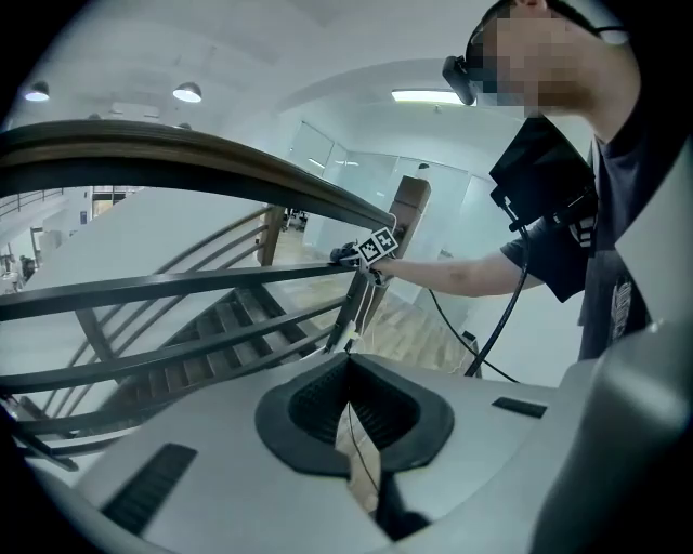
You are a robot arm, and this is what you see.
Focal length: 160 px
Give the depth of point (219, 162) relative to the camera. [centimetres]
About 16 cm.
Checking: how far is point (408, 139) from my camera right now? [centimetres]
About 220 cm.
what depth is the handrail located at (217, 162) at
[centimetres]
About 16 cm.
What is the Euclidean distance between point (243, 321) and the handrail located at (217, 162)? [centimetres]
About 161 cm.
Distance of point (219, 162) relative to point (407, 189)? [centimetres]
About 80 cm.
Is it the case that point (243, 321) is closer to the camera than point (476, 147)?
Yes.
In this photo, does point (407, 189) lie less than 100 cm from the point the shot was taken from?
Yes.
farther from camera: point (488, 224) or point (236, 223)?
Point (488, 224).
